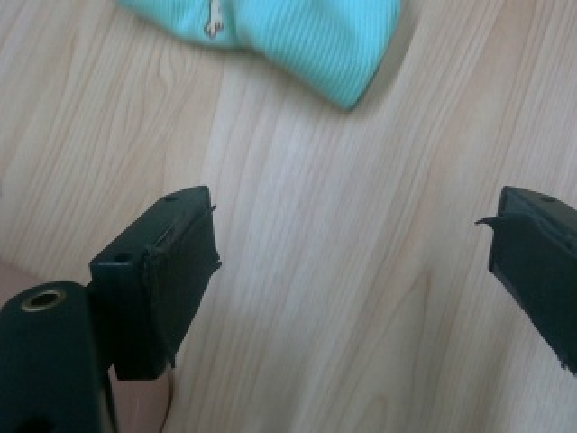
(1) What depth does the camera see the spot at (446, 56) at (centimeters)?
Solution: The spot at (446, 56) sits about 15.7 centimeters away.
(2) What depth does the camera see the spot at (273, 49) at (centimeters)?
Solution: The spot at (273, 49) sits about 16.0 centimeters away.
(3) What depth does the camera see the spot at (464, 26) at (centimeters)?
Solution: The spot at (464, 26) sits about 15.7 centimeters away.
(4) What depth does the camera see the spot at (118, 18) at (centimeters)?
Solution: The spot at (118, 18) sits about 23.1 centimeters away.
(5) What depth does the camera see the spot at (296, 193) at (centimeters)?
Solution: The spot at (296, 193) sits about 16.8 centimeters away.
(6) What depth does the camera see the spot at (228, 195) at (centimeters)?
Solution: The spot at (228, 195) sits about 17.9 centimeters away.
